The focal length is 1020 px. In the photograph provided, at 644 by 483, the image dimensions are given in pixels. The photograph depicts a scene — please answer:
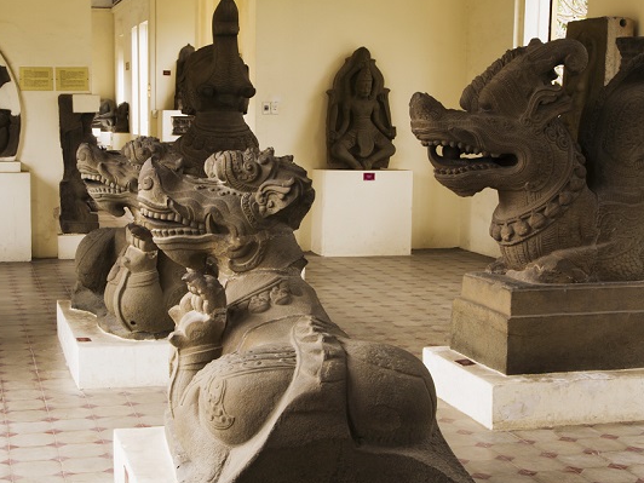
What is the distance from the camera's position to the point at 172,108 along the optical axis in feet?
58.3

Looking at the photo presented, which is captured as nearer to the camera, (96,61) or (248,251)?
(248,251)

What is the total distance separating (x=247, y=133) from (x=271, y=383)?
204 inches

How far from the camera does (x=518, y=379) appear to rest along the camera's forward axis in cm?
522

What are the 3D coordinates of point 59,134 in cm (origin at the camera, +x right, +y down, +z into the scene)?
(-279, -114, 1076)

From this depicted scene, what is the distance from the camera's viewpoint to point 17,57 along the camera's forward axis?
10.5m

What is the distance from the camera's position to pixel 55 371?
6.08 metres

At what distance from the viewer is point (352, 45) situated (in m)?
11.6

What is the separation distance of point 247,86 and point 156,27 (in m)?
11.2

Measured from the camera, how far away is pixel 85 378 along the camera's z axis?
5.68 m

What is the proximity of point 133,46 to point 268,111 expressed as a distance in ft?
36.9

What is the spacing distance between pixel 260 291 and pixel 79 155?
235 cm

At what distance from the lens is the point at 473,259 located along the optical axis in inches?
441

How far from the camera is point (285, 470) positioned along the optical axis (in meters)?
2.87

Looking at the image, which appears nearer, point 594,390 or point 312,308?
point 312,308

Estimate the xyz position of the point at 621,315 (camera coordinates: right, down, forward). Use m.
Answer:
(1.55, 0.38, 5.44)

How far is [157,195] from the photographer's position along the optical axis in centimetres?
358

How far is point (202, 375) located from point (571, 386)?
9.11 ft

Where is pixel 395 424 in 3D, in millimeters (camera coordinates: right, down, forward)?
(209, 523, 2953)

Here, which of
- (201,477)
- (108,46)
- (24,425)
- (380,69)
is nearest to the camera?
(201,477)

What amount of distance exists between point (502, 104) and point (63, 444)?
2761mm

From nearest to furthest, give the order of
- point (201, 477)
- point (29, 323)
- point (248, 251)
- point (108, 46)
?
1. point (201, 477)
2. point (248, 251)
3. point (29, 323)
4. point (108, 46)

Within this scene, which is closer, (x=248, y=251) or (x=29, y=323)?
(x=248, y=251)
